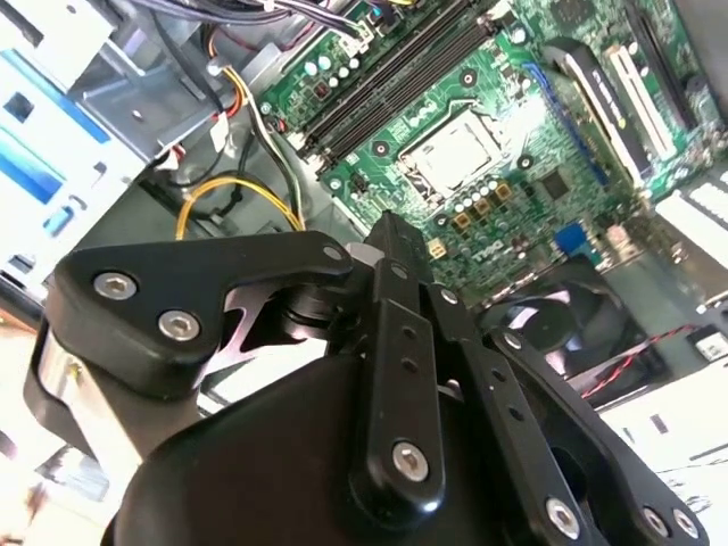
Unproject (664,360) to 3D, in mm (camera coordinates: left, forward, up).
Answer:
(-163, 240, -48)

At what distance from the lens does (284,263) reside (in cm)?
10.2

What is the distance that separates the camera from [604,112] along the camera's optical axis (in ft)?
0.785

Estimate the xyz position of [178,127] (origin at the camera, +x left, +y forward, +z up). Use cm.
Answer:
(8.8, 21.3, 6.8)

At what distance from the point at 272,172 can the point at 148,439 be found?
296mm

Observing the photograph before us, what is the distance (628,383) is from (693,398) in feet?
0.098

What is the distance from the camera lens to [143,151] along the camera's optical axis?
0.615ft

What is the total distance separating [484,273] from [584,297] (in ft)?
0.323

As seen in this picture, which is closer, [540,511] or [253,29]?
[540,511]

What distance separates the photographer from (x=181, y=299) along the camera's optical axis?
7.9cm

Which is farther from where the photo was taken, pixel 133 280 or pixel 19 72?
pixel 19 72

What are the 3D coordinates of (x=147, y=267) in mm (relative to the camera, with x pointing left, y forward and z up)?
(39, 81, 0)

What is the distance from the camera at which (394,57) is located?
0.936 ft

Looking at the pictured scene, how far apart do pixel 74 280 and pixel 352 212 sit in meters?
0.289

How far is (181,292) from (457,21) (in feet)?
0.865

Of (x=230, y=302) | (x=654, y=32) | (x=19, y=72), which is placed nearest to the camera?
(x=230, y=302)

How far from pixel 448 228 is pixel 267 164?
0.148 m

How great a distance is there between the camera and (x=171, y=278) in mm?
82

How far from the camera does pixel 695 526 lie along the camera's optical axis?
8.2 cm

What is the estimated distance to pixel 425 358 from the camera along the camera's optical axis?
0.289 feet

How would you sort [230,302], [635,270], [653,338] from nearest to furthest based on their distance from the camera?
[230,302] → [653,338] → [635,270]

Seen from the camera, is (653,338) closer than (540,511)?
No

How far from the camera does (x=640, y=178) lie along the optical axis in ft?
0.847
